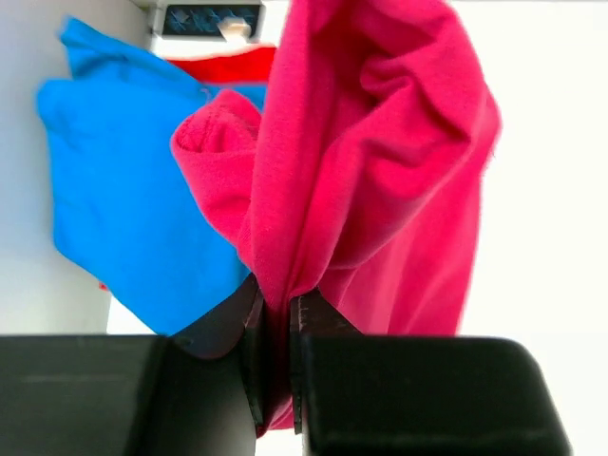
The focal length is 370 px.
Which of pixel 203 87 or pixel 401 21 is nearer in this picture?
pixel 401 21

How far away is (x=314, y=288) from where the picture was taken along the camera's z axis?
0.372 ft

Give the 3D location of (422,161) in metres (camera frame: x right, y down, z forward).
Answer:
(0.039, -0.022, 0.116)

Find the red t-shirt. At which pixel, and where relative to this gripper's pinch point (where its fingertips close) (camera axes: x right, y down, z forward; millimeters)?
(224, 65), offset (-58, -163, 175)

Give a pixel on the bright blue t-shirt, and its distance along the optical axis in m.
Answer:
(123,190), 0.304 m

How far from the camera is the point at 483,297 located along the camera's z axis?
10.47 inches

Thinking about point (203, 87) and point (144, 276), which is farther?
point (144, 276)

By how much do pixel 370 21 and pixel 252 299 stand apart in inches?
3.56

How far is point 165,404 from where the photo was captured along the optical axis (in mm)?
38

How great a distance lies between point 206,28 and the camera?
34.9 centimetres

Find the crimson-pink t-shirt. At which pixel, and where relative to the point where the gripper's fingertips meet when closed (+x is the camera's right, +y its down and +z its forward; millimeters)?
(379, 171), offset (31, -35, -33)

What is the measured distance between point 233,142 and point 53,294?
32.6cm

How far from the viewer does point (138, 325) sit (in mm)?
382

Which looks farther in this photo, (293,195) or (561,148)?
(561,148)

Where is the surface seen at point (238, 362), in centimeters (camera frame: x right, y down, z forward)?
(-1.0, 2.2, 6.3)

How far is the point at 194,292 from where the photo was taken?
299 mm

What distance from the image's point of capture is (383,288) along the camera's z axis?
15.5 centimetres

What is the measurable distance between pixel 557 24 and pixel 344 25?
0.231m

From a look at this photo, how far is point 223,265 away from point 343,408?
10.39 inches

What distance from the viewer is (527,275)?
25.6 centimetres
